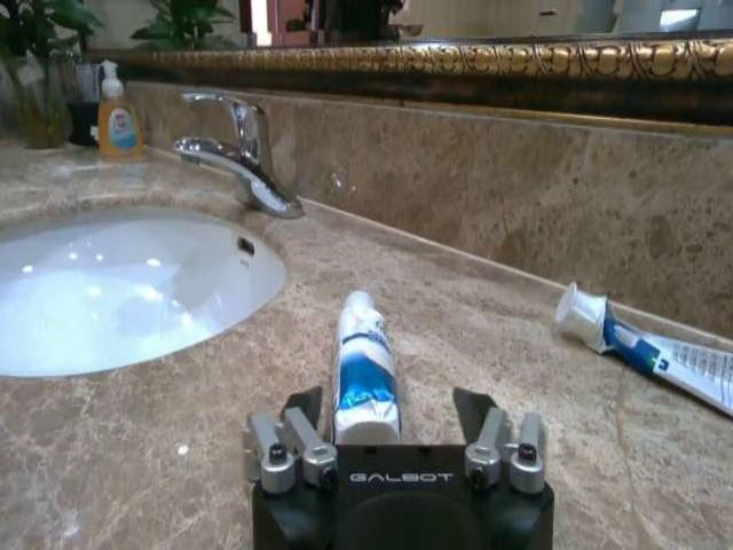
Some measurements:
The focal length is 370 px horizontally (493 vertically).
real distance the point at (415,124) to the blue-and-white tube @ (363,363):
0.315 meters
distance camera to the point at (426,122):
0.444 meters
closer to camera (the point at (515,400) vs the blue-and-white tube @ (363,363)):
the blue-and-white tube @ (363,363)
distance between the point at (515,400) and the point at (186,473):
0.200 meters
